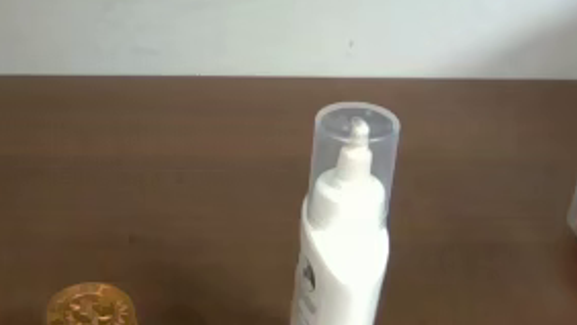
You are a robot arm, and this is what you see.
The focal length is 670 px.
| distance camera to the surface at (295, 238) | 0.418 m |
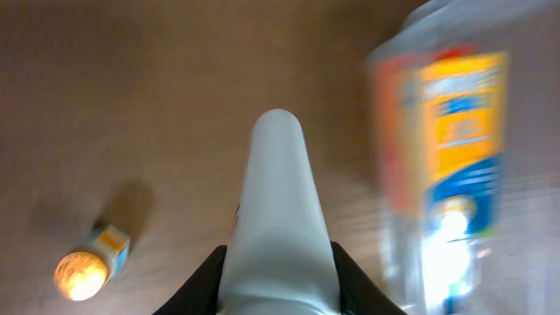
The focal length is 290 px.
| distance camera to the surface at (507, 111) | 0.304 m |
